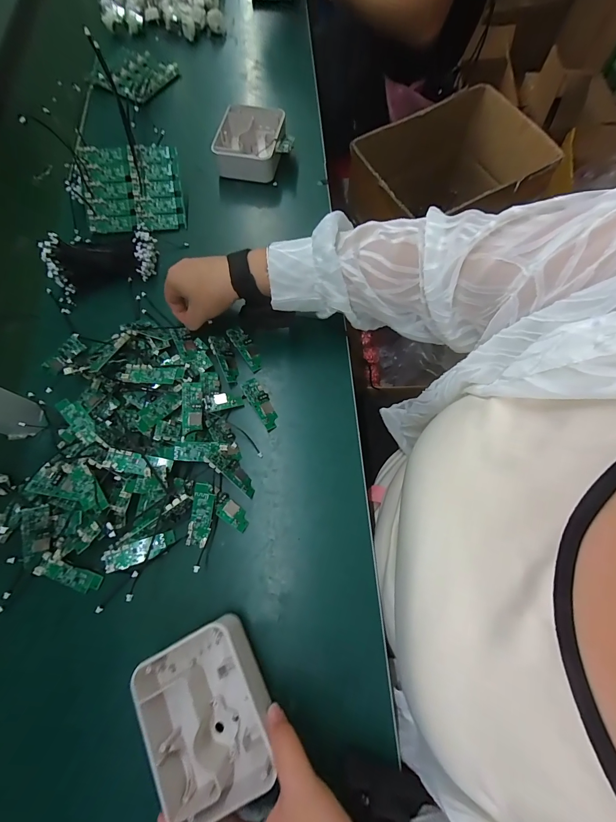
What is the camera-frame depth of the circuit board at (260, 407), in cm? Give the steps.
Edge pixels: (245, 382), (275, 427)
Physical size across the view ≈ 7.0 cm
Size in the image = √((275 - 245)² + (427 - 382)²) = 54 px
Focal length ≈ 330 px
Depth = focal length × physical size / size in the image = 330 × 7.0 / 54 = 42.8 cm
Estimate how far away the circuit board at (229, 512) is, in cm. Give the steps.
Edge pixels: (216, 500), (247, 527)
Physical size across the view ≈ 4.6 cm
Size in the image = √((247 - 216)² + (527 - 500)²) = 41 px
Depth = focal length × physical size / size in the image = 330 × 4.6 / 41 = 37.0 cm
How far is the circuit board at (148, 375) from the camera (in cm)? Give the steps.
Edge pixels: (121, 373), (183, 376)
Physical size across the view ≈ 7.7 cm
Size in the image = √((183 - 121)² + (376 - 373)²) = 62 px
Depth = focal length × physical size / size in the image = 330 × 7.7 / 62 = 41.0 cm
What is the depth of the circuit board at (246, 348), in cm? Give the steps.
Edge pixels: (230, 328), (259, 371)
Physical size across the view ≈ 6.9 cm
Size in the image = √((259 - 230)² + (371 - 328)²) = 52 px
Depth = focal length × physical size / size in the image = 330 × 6.9 / 52 = 43.8 cm
